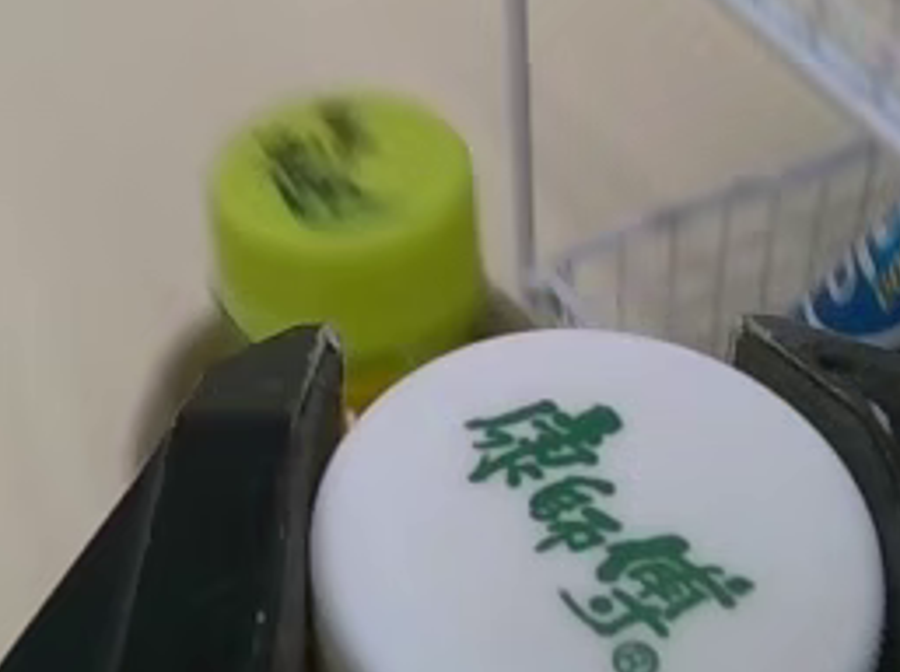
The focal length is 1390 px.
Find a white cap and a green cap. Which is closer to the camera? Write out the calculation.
White cap: at (600, 572), depth ~ 7.2 cm
Green cap: at (341, 211), depth ~ 14.8 cm
Depths: 7.2 < 14.8
Closer: white cap
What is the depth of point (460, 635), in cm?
6.9
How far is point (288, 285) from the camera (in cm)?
14.6
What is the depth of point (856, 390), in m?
0.085
